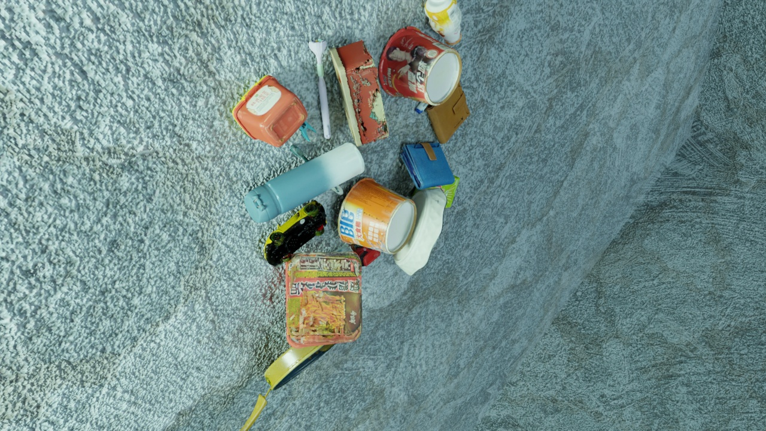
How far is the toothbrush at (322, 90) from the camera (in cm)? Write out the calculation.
Edges: (319, 40), (323, 137)
Real span across the view: about 16.8 cm
Span in the image = sqrt((323 - 319)^2 + (137 - 40)^2) = 97 px
Focal length: about 550 px
Distance = focal length * real span / span in the image = 550 * 16.8 / 97 = 95.3 cm
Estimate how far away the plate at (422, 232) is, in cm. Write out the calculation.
Edges: (436, 187), (407, 274)
Real span across the view: about 20.5 cm
Span in the image = sqrt((436 - 407)^2 + (274 - 187)^2) = 92 px
Distance = focal length * real span / span in the image = 550 * 20.5 / 92 = 122.6 cm
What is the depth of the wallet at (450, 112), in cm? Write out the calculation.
Edges: (459, 82), (440, 143)
Real span across the view: about 14.5 cm
Span in the image = sqrt((459 - 440)^2 + (143 - 82)^2) = 64 px
Distance = focal length * real span / span in the image = 550 * 14.5 / 64 = 124.6 cm
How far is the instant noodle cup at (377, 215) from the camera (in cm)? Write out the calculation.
Edges: (342, 201), (408, 237)
Real span across the view: about 15.9 cm
Span in the image = sqrt((408 - 342)^2 + (237 - 201)^2) = 75 px
Distance = focal length * real span / span in the image = 550 * 15.9 / 75 = 116.6 cm
